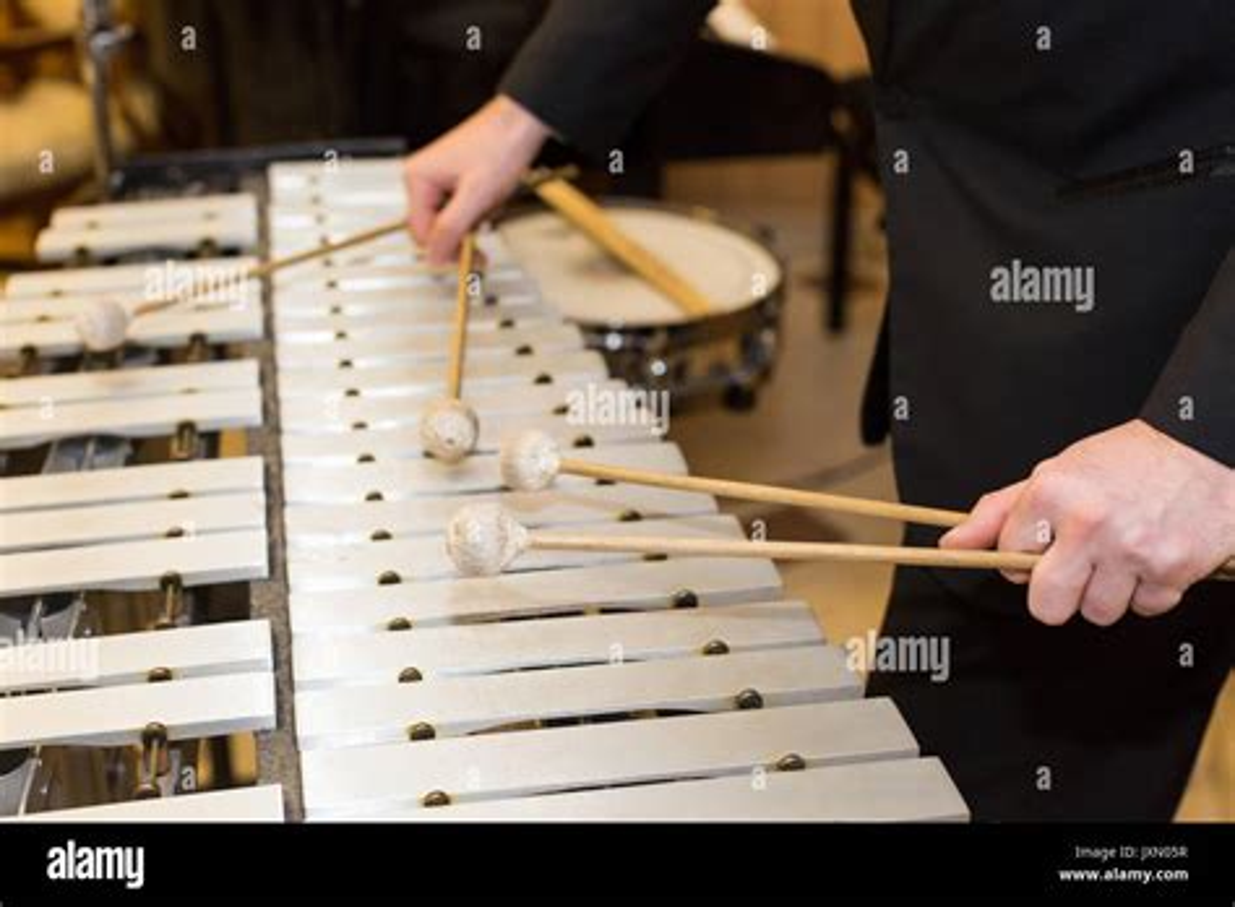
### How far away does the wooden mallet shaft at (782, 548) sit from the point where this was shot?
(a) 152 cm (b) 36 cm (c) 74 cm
a

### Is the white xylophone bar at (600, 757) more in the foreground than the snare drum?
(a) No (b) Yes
b

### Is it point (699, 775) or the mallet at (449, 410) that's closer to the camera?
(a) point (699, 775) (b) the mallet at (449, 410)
a

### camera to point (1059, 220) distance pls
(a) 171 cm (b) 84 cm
a

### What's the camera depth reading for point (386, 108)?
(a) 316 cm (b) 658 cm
a

